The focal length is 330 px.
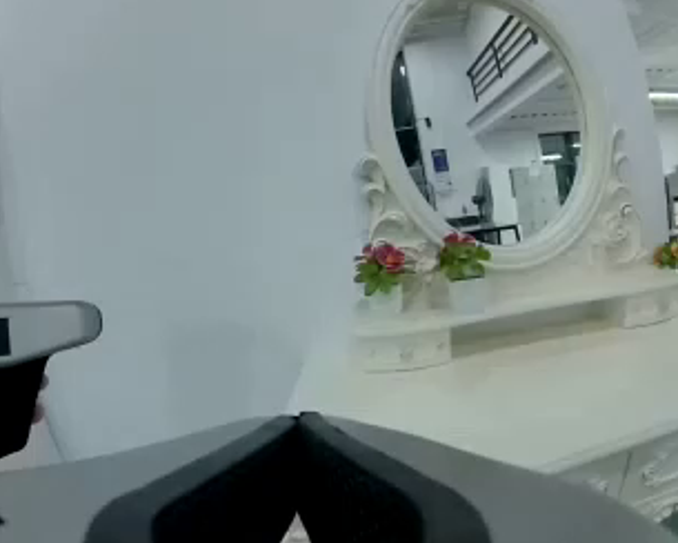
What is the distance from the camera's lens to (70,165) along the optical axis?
716 mm

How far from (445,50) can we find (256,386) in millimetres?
905

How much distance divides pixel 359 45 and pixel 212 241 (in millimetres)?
557

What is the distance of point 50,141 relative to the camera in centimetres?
70.5

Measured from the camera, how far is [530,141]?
2.256 feet

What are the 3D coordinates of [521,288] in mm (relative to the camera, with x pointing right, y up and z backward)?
(389, -39, -684)

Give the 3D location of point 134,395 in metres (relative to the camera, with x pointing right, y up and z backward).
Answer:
(-0.563, -0.357, -0.817)

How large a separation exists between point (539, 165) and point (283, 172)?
0.58m

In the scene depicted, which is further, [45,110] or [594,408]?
[45,110]

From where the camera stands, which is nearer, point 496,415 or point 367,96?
point 496,415

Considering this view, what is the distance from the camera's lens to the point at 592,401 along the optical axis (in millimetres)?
408

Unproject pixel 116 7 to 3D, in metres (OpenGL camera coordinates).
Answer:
(-0.589, 0.714, -0.634)

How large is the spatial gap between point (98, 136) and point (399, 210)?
2.551 feet

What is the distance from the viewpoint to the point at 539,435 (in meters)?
0.38

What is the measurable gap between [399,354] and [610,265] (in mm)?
527

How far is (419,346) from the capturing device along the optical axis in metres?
0.61

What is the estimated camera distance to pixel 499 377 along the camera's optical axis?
1.759 ft

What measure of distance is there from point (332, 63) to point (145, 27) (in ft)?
1.66

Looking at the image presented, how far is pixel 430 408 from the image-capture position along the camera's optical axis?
1.595ft

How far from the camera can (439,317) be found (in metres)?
0.61

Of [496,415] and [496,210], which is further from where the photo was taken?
[496,210]
